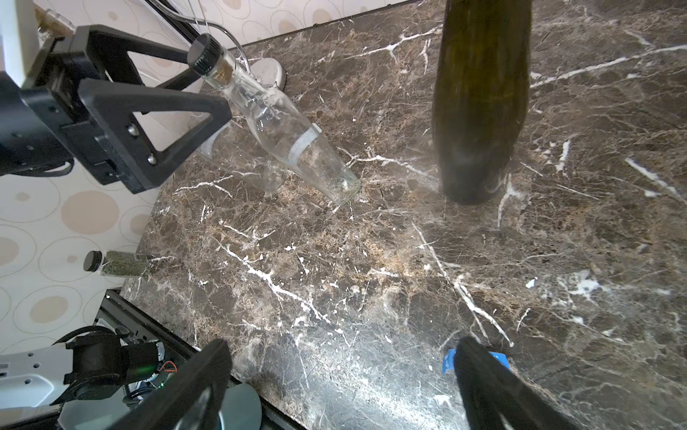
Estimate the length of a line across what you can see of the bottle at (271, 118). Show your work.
Real size ≈ 26.4 cm
Opposite edges: (197, 37), (346, 200)
Size in the image = √((346 - 197)² + (200 - 37)²) = 221 px
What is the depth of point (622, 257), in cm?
24.8
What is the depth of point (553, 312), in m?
0.259
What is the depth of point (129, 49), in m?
0.207
